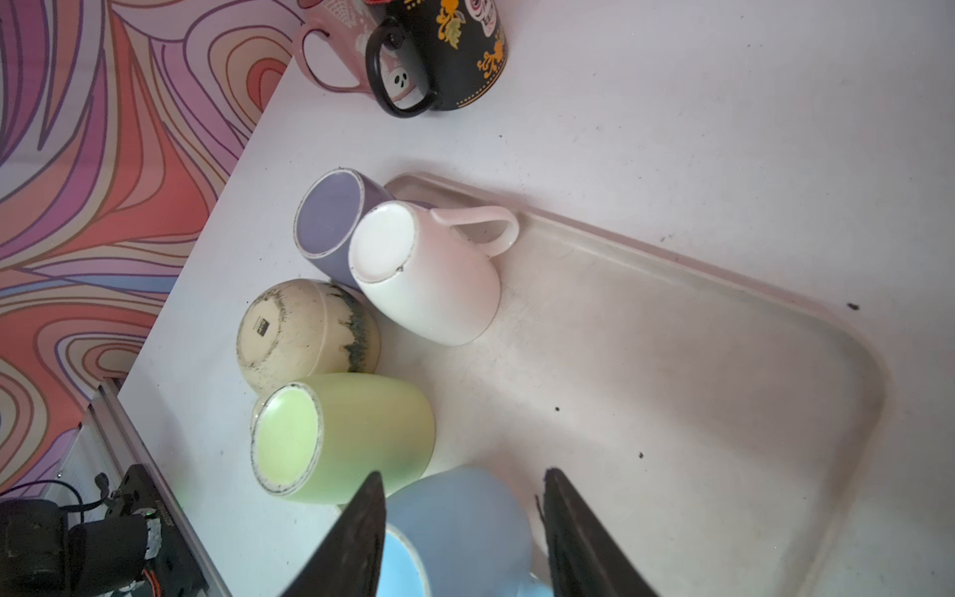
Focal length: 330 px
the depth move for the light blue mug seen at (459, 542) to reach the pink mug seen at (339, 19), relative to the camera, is farther
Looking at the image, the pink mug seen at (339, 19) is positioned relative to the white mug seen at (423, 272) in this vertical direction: up.
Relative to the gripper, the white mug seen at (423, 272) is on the left.
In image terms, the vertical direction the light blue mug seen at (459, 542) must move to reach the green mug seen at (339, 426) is up.
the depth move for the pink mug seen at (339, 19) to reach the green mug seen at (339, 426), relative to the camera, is closer
